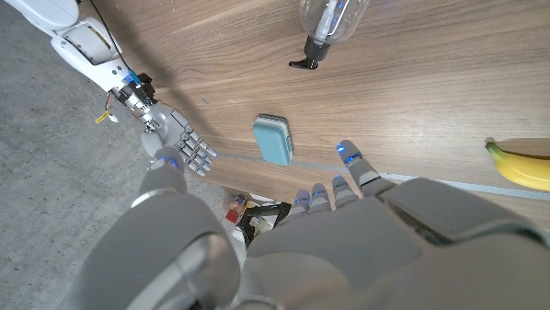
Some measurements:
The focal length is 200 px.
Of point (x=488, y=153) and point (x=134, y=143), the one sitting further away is point (x=134, y=143).
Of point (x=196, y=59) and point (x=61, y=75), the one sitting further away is point (x=61, y=75).
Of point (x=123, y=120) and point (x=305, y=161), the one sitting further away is point (x=123, y=120).
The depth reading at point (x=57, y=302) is 692mm.
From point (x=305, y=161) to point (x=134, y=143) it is 749mm.
